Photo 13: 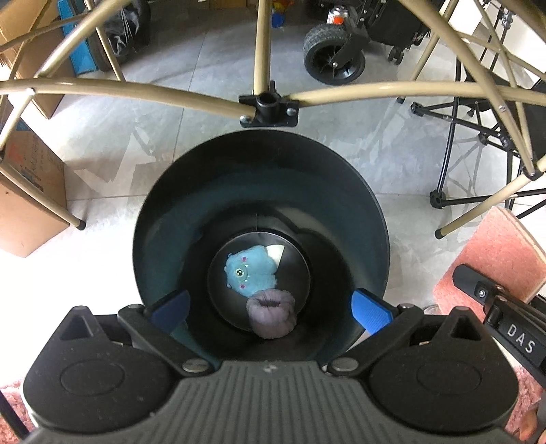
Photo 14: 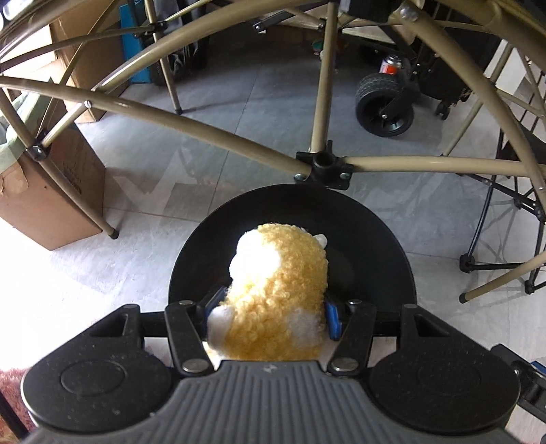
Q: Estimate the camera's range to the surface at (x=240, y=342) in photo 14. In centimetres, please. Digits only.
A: 9.9
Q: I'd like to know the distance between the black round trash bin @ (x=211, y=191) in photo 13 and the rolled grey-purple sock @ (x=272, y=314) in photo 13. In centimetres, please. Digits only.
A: 19.9
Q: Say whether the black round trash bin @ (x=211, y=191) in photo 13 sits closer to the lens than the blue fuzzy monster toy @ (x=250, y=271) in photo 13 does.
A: Yes.
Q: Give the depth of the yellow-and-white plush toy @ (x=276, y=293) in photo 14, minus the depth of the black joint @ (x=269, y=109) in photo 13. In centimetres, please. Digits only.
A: -7.7
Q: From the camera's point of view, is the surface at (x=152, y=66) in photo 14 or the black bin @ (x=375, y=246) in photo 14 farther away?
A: surface at (x=152, y=66) in photo 14
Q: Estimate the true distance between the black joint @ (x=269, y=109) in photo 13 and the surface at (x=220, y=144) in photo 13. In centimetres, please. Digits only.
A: 6.7
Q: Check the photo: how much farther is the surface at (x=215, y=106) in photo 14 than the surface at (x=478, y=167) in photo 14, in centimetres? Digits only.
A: 55.3
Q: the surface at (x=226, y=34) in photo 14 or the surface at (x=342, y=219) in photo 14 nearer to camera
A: surface at (x=342, y=219) in photo 14
